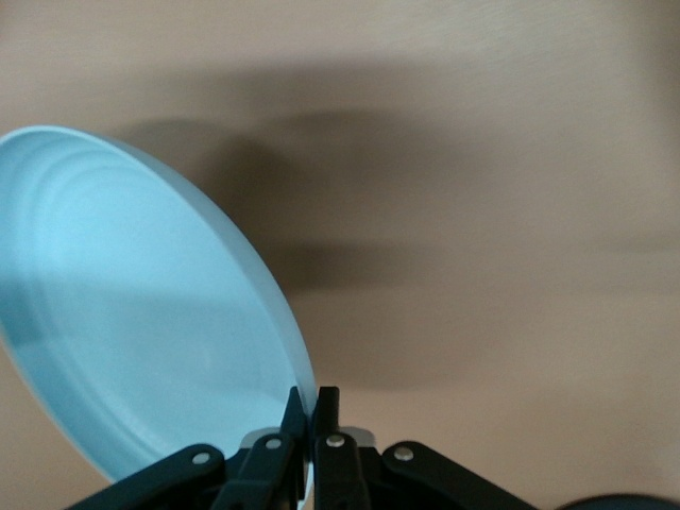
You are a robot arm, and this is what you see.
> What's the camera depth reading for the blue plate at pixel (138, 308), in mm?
Approximately 192 mm.
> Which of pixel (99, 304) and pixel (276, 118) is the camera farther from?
Pixel (276, 118) is further away.
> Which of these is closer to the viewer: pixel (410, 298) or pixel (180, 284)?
The nearer one is pixel (180, 284).
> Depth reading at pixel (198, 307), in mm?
Maybe 181 mm.
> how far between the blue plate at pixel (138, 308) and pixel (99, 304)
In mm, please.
They're about 23 mm apart.
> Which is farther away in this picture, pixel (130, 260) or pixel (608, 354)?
pixel (608, 354)
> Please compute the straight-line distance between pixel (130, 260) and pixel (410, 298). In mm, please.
Approximately 175 mm.
